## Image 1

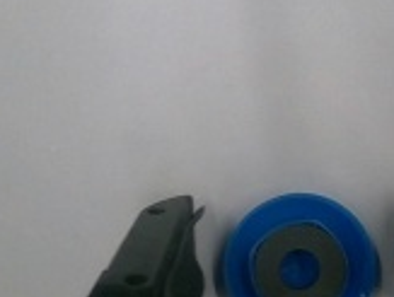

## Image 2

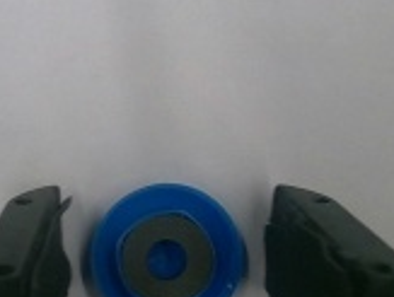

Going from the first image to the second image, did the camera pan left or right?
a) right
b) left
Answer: a
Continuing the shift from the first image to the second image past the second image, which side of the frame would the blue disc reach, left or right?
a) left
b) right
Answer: a
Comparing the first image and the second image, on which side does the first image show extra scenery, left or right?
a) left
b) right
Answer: a
